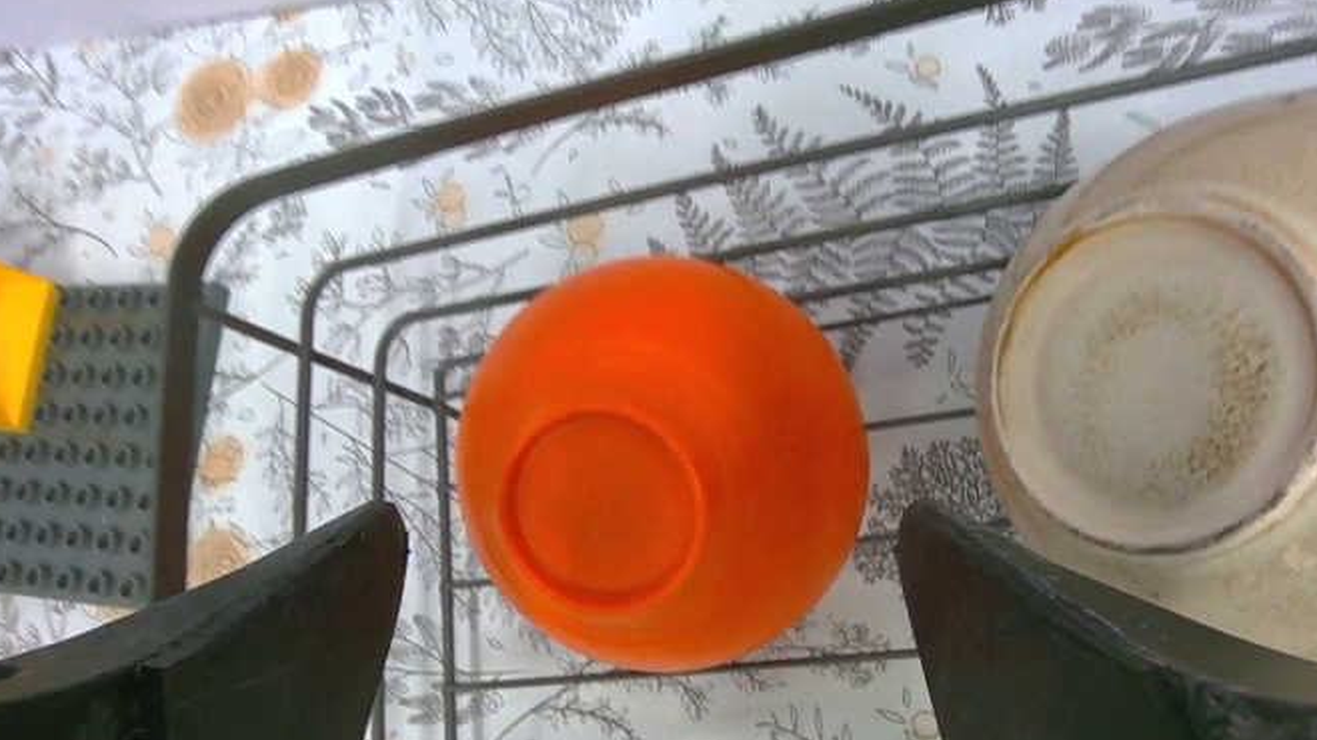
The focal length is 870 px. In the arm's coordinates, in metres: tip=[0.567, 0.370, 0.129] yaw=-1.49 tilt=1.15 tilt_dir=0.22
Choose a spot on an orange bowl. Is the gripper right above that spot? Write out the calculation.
Orange bowl: at (667, 453)
Going straight down, the gripper lands at: (703, 541)
Error right in the image ≈ -0.007 m
Error up in the image ≈ 0.018 m
Image right, in the arm's axes = (cos(yaw), sin(yaw)) = (cos(-1.49), sin(-1.49)) = (0.081, -0.997)
Image up, in the arm's axes = (-sin(yaw), cos(yaw)) = (0.997, 0.081)
Move = error right × image right + error up × image up = -0.007 × (0.081, -0.997) + 0.018 × (0.997, 0.081) = (0.017, 0.008) m
Target = tip + move = (0.567, 0.370) + (0.017, 0.008) = (0.584, 0.378) m
Distance to move = √(0.017² + 0.008²) = 0.019 m
Lined up (within 0.02 m)? 0.019 < 0.02, so yes
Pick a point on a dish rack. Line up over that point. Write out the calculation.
Dish rack: at (825, 35)
Going straight down, the gripper lands at: (703, 541)
Error right in the image ≈ 0.033 m
Error up in the image ≈ 0.100 m
Image right, in the arm's axes = (cos(yaw), sin(yaw)) = (cos(-1.49), sin(-1.49)) = (0.081, -0.997)
Image up, in the arm's axes = (-sin(yaw), cos(yaw)) = (0.997, 0.081)
Move = error right × image right + error up × image up = 0.033 × (0.081, -0.997) + 0.100 × (0.997, 0.081) = (0.102, -0.025) m
Target = tip + move = (0.567, 0.370) + (0.102, -0.025) = (0.669, 0.345) m
Distance to move = √(0.102² + (-0.025)²) = 0.105 m
Lined up to begin with (within 0.02 m)? 0.105 ≥ 0.02, so no
